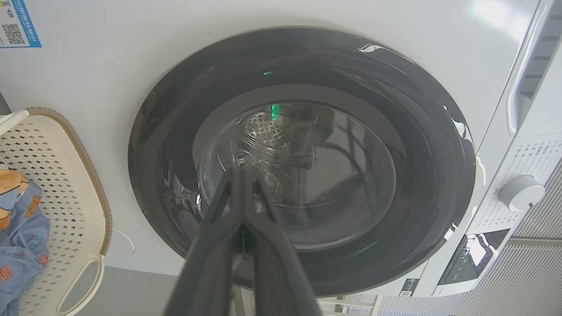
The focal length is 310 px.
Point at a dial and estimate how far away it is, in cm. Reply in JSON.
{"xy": [521, 192], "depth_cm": 38.4}
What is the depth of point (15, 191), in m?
0.397
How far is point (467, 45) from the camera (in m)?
0.311
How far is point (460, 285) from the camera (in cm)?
53.7
